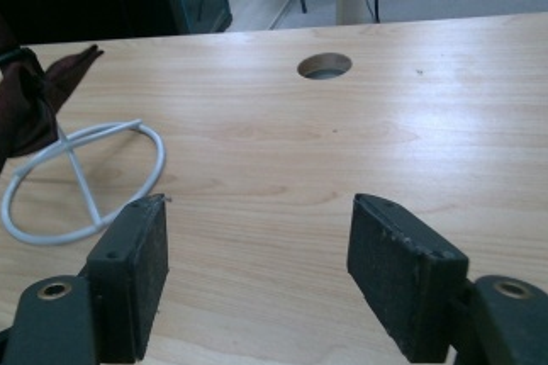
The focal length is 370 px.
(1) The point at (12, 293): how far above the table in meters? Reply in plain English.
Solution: It's 0.000 metres up.
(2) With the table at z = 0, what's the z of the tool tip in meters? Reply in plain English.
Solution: I'd estimate 0.089 metres.
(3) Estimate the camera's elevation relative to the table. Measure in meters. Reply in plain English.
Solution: The camera is at 0.176 metres.
